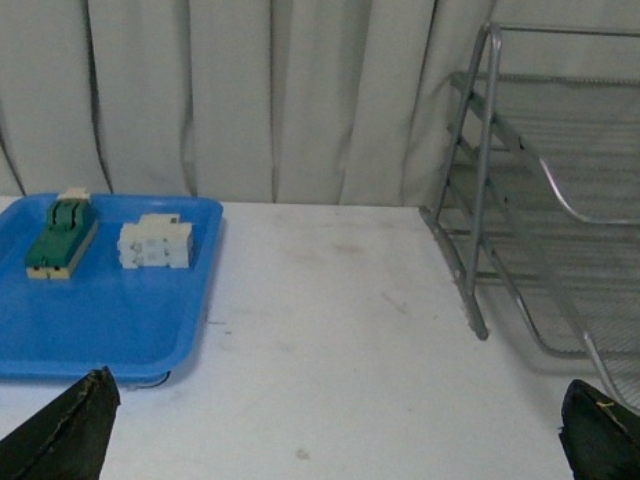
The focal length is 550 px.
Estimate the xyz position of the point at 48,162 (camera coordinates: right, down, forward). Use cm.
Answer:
(-34.7, -10.0, 68.5)

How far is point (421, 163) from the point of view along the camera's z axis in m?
0.723

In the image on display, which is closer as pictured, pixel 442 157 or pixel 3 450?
pixel 3 450

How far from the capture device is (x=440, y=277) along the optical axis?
0.626 m

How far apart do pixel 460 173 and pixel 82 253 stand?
1.471ft

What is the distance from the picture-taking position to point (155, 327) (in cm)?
51.3

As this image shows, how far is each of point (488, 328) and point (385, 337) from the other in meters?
0.105

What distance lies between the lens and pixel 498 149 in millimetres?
591

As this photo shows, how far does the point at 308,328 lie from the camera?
52.7 cm

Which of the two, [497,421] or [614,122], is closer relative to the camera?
[497,421]

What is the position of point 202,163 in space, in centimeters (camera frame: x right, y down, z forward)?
(-15.0, -9.7, 69.5)

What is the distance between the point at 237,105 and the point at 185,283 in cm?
22.7

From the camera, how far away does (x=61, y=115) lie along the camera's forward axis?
651 mm

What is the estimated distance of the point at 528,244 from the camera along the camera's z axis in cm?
47.3

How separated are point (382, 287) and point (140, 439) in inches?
11.94

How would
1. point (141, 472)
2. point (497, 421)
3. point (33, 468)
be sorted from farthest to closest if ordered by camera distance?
point (497, 421) > point (141, 472) > point (33, 468)

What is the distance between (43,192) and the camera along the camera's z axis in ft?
2.327

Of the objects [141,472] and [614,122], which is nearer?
[141,472]

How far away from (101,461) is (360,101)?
61.4cm

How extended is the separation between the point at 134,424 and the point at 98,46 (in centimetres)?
42.6

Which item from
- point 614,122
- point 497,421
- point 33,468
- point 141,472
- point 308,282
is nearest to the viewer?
point 33,468

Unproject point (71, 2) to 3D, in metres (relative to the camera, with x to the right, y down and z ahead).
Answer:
(-0.270, -0.258, 0.584)

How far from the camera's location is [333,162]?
2.365 ft
